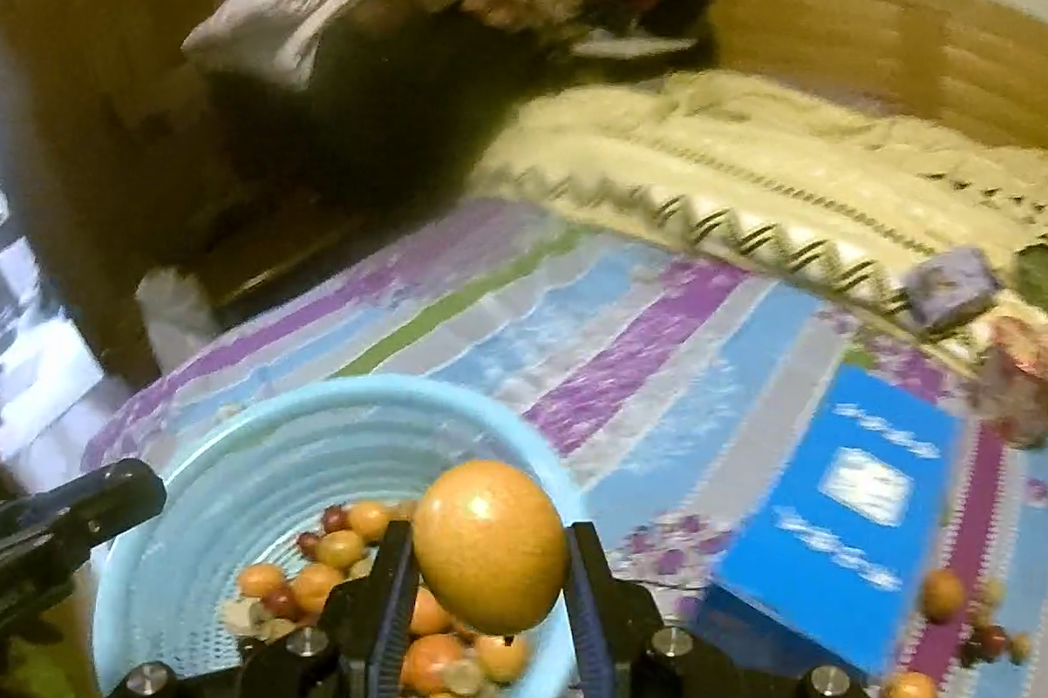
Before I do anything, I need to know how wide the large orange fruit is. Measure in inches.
roughly 1.5 inches
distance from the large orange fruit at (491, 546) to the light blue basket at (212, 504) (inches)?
roughly 15.4 inches
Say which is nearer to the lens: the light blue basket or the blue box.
the blue box
